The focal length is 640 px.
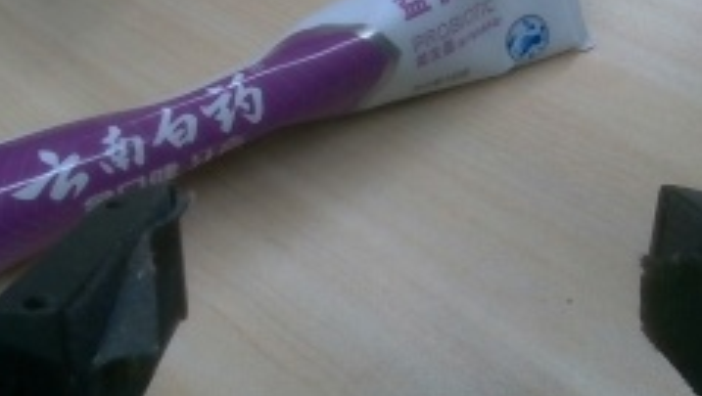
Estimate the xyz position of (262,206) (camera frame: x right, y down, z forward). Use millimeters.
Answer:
(-22, 2, 158)

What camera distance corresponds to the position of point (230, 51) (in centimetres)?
18.5

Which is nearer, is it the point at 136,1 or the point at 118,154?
the point at 118,154

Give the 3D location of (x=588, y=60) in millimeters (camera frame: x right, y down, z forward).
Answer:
(67, -39, 177)

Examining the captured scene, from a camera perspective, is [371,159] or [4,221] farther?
[371,159]

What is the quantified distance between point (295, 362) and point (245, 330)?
14 mm

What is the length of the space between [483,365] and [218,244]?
0.066m

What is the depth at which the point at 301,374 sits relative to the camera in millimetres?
137

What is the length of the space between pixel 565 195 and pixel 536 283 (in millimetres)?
25

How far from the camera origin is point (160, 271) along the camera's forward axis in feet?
0.277

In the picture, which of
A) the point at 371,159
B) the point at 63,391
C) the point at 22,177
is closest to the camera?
the point at 63,391

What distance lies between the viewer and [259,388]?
0.445ft

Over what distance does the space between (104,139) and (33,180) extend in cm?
1.6

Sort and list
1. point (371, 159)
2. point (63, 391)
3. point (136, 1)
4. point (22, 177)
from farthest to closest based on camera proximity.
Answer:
point (136, 1) > point (371, 159) > point (22, 177) > point (63, 391)

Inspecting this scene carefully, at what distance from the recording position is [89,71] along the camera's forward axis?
0.184 m

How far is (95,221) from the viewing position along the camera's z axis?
81 millimetres

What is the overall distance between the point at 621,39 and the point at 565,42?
0.067 feet

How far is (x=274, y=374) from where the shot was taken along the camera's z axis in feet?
0.449

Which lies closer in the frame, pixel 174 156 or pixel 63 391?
pixel 63 391

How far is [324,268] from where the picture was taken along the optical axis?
5.86 inches

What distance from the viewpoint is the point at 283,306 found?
0.145 meters

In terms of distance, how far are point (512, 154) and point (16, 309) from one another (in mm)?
126

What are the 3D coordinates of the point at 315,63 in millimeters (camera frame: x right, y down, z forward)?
(-8, -30, 142)
